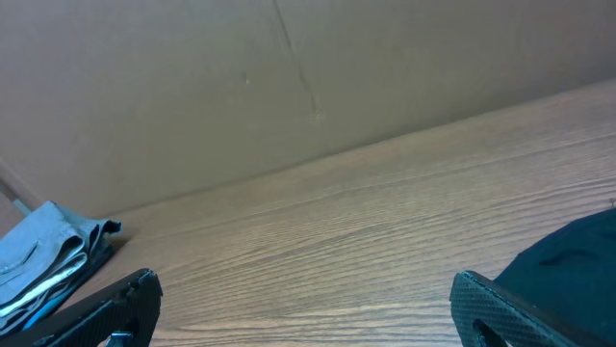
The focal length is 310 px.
**Question:** How far does the TCP still need to travel forward to reach the level of the black fabric near (559, 275) in centimeters?
**Answer:** 12.2 cm

**Question:** Say whether the arm needs to shift left or right to align with the black fabric near (559, 275).
**Answer:** Right

